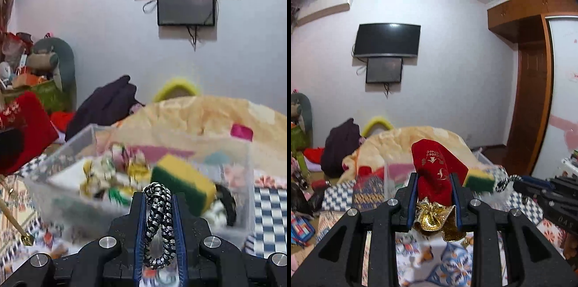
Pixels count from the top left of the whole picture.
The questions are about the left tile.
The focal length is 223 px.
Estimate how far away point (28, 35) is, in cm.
158.4
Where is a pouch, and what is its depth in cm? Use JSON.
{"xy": [26, 127], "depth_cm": 15.1}
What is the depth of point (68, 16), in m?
1.55
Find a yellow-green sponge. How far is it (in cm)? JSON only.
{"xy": [183, 178], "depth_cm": 20.8}
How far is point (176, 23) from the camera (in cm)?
133.9
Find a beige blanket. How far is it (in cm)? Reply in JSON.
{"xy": [216, 120], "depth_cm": 79.6}
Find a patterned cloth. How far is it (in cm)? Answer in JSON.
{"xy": [285, 224], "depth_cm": 24.3}
